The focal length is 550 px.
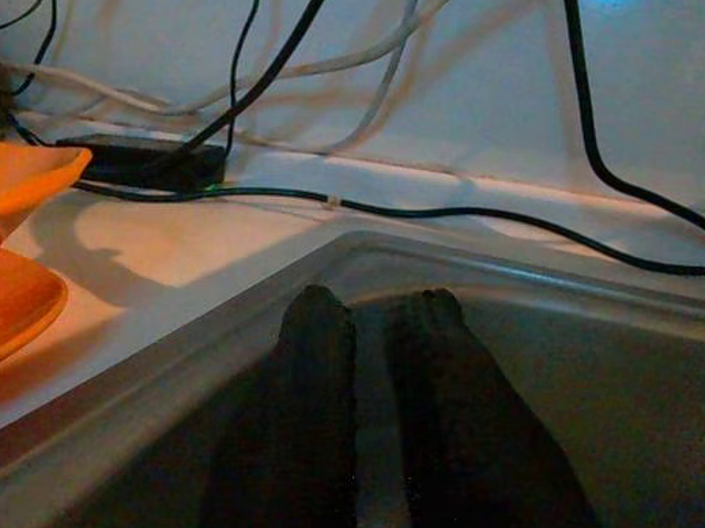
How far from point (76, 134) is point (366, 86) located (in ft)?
1.013

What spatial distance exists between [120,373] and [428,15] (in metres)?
0.267

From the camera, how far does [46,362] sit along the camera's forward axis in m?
0.198

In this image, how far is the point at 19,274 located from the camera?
0.222 m

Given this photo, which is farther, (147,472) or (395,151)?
(395,151)

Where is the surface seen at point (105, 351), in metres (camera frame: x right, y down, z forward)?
(-0.099, 0.035, 0.210)

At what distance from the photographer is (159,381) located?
0.629 feet

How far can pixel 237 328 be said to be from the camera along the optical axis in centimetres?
23.7

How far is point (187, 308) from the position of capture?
10.02 inches

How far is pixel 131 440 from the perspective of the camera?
167 mm

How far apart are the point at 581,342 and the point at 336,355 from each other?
261 millimetres

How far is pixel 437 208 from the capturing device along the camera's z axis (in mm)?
408

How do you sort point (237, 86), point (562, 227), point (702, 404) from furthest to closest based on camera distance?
point (237, 86) > point (562, 227) > point (702, 404)

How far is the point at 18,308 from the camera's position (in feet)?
0.654

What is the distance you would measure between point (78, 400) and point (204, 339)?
0.192 ft

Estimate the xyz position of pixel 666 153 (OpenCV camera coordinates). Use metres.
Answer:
(0.200, -0.071, 0.351)

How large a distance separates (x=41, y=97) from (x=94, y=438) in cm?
50.3

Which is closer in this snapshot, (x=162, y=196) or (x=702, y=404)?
(x=702, y=404)

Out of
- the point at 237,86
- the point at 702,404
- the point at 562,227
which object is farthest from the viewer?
the point at 237,86

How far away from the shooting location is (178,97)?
47.4cm

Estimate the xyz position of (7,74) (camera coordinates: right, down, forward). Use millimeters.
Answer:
(-359, -197, 545)

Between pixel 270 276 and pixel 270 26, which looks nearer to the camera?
pixel 270 276

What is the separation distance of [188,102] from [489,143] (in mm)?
261
